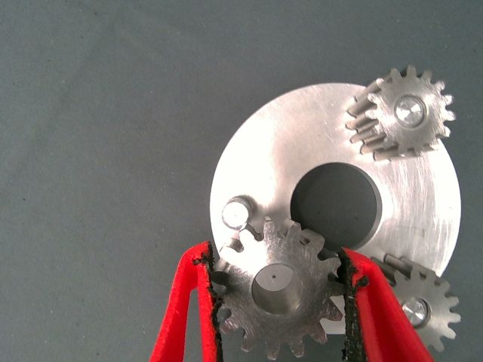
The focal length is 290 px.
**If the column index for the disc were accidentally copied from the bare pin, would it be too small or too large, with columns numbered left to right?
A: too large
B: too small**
B: too small

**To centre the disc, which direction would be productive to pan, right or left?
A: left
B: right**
B: right

